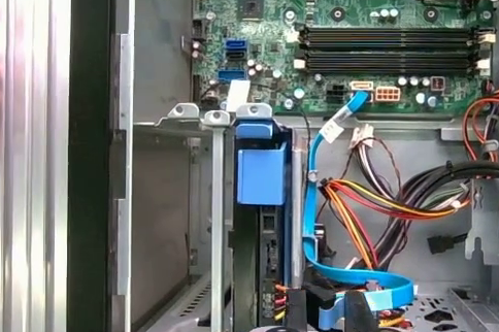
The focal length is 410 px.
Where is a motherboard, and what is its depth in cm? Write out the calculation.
Pixel: (314, 11)
Edges: (194, 6), (493, 6)
Apparent span = 493 − 194 = 299 px
Physical span ≈ 24.3 cm
Depth = focal length × physical span ÷ apparent span = 410 × 24.3 ÷ 299 = 33.3 cm
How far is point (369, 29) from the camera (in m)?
0.33
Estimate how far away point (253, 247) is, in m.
0.20
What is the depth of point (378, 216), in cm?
33.4
